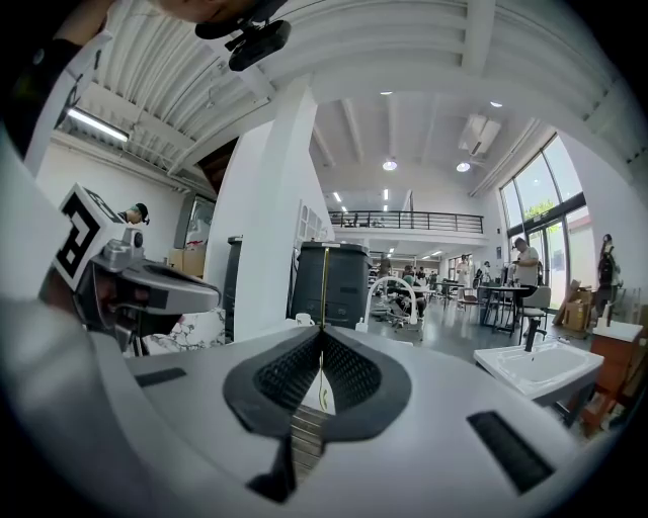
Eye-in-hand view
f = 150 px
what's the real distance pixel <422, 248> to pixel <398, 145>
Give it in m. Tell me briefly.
Measured in 3D, the distance from pixel <422, 248> to pixel <398, 145> is 3.944 m.
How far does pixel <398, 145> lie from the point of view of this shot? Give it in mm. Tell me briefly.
In this image, the depth of pixel <398, 145> is roughly 4321 mm.
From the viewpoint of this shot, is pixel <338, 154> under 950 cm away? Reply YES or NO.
YES
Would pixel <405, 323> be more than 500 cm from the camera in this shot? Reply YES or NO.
NO
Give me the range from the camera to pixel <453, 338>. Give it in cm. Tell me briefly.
Relative to the camera, pixel <453, 338> sits at a depth of 165.2 cm.
